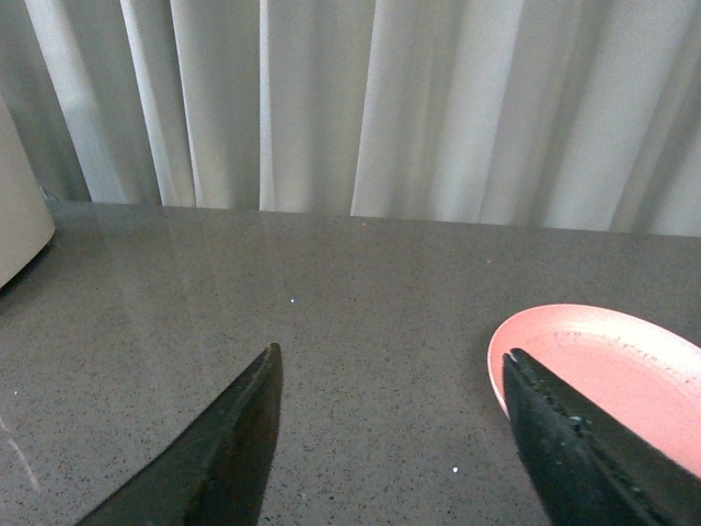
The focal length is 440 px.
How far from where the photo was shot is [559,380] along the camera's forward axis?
0.278ft

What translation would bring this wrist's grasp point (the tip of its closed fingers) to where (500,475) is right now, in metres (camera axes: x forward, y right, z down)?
(0.233, 0.107, 0.137)

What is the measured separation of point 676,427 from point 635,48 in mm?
476

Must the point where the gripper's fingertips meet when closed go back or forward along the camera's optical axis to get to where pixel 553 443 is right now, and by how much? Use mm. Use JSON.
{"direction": "back", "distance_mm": 24}

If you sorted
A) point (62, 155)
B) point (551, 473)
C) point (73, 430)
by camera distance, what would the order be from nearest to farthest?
point (551, 473), point (73, 430), point (62, 155)

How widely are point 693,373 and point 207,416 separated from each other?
0.491m

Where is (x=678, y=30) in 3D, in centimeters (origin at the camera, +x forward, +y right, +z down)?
(54.6, 41.3, -30.0)

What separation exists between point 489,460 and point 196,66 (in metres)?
0.604

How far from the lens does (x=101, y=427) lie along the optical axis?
36.9cm

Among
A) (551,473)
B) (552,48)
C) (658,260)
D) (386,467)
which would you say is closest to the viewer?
(551,473)

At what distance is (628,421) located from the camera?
0.375 metres

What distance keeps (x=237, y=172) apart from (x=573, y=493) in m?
0.725

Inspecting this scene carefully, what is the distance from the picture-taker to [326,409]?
15.30 inches

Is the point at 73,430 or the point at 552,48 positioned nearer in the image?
the point at 73,430

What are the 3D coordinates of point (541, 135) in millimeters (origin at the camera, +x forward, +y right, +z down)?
(639, 282, -197)

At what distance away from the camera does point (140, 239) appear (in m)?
0.670

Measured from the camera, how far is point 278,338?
1.544 feet

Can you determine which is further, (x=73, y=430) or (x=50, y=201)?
(x=50, y=201)

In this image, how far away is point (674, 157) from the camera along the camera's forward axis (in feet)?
2.142

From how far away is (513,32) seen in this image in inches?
21.48

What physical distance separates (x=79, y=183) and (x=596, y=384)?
0.858 meters

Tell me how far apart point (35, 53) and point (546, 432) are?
85.5 cm

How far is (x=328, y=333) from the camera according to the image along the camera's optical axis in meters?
0.478

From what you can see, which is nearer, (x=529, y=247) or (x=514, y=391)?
(x=514, y=391)

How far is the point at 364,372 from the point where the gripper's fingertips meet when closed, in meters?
0.335

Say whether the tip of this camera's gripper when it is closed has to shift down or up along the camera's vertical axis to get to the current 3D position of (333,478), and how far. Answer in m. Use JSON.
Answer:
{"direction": "down", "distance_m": 0.138}

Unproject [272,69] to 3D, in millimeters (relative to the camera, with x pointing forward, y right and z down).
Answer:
(597, -107, -274)
